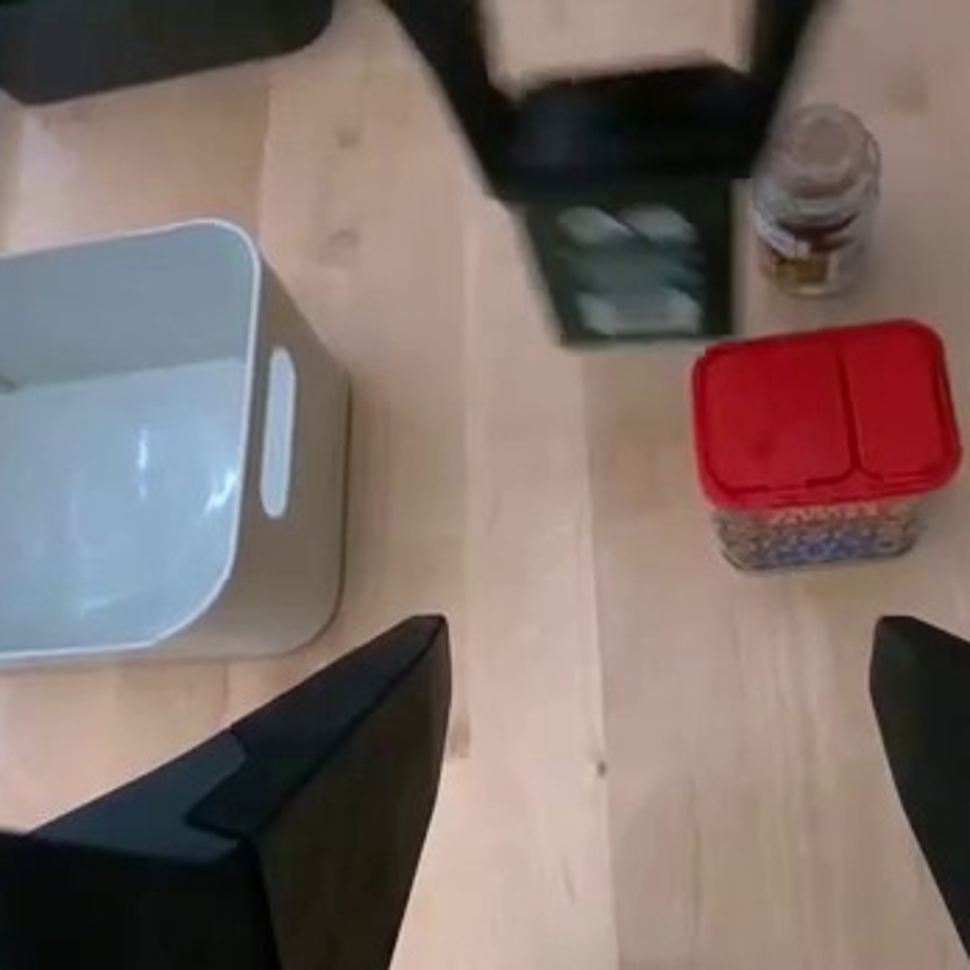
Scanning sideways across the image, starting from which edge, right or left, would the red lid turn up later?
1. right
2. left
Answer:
2.
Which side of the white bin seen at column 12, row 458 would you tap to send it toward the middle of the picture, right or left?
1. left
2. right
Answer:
1.
